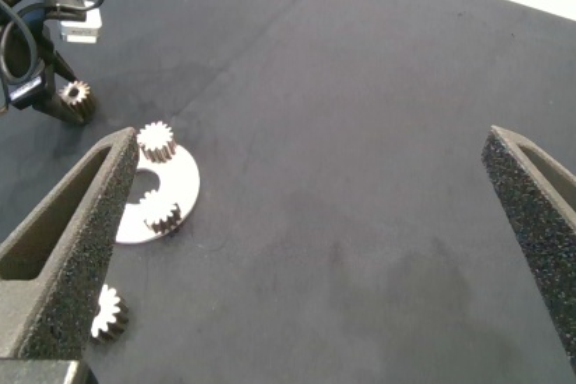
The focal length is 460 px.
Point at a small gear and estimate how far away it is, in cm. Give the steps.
Pixel: (155, 136)
Edge pixels: (149, 125), (167, 161)
Apparent size = √((167 - 149)² + (161 - 125)²) = 40 px
Real size ≈ 4.8 cm
Depth = focal length × real size / apparent size = 460 × 4.8 / 40 = 55.2 cm
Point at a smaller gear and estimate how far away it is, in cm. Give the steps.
Pixel: (161, 211)
Edge pixels: (140, 201), (176, 224)
Apparent size = √((176 - 140)² + (224 - 201)²) = 43 px
Real size ≈ 4.5 cm
Depth = focal length × real size / apparent size = 460 × 4.5 / 43 = 48.1 cm
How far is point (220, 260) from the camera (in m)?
0.48
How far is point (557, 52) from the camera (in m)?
0.62
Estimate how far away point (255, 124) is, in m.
0.57
